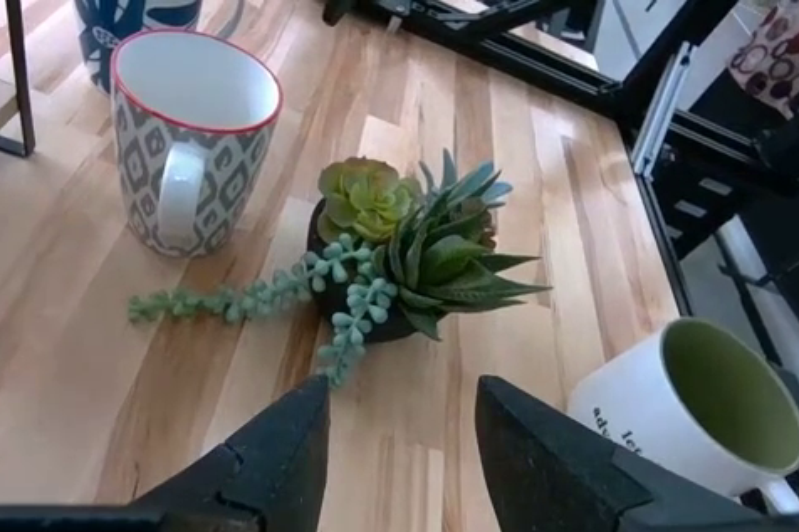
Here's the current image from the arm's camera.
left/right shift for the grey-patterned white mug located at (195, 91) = Left: 11cm
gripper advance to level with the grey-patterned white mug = 24cm
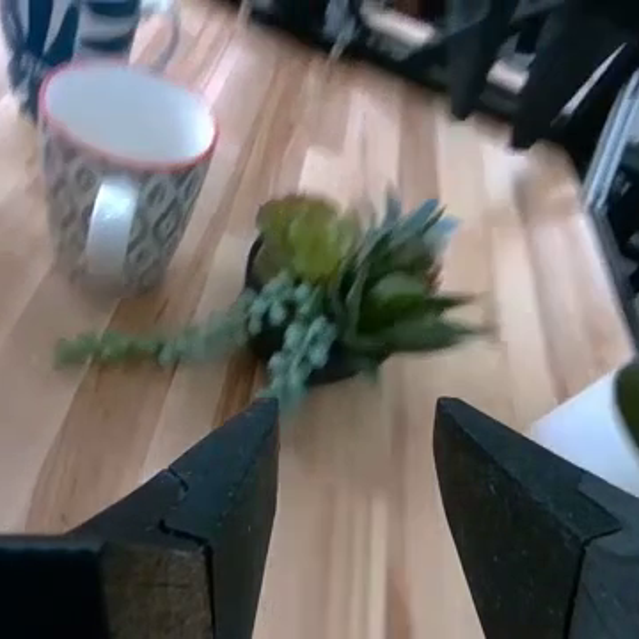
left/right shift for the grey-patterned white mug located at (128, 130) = Left: 10cm
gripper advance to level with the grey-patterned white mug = 21cm
